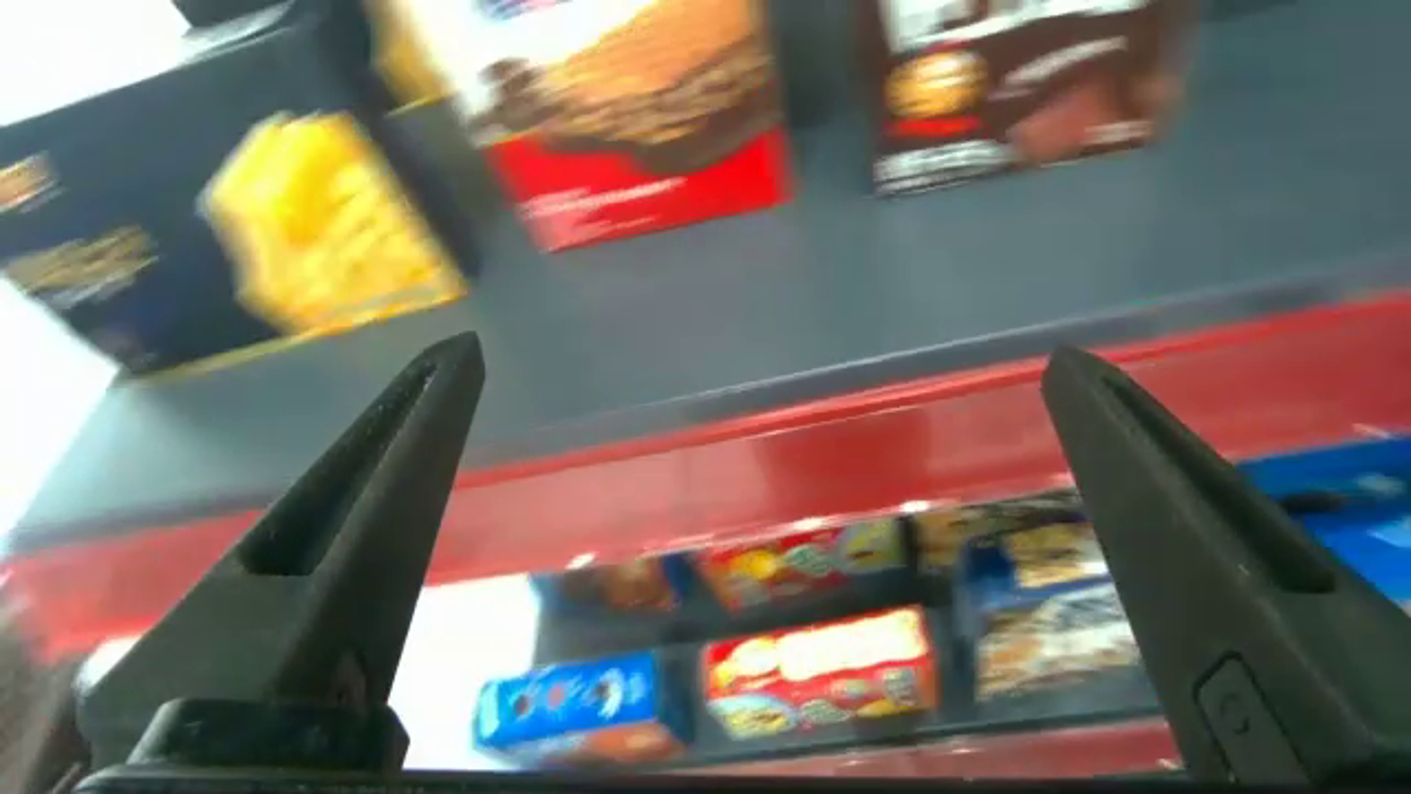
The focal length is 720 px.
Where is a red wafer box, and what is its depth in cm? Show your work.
Location: (825, 673)
Opposite edges: (704, 693), (934, 655)
Size in the image = sqrt((934 - 704)^2 + (693 - 655)^2) = 233 px
Actual size ≈ 16.4 cm
Distance = focal length * actual size / size in the image = 720 * 16.4 / 233 = 50.7 cm
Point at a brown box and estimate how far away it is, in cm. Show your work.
Location: (1017, 84)
Opposite edges: (869, 97), (1176, 97)
Size in the image = 1176 - 869 = 307 px
Actual size ≈ 9.5 cm
Distance = focal length * actual size / size in the image = 720 * 9.5 / 307 = 22.3 cm
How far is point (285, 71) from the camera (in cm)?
21.1
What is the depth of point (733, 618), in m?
0.624
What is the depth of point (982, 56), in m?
0.213
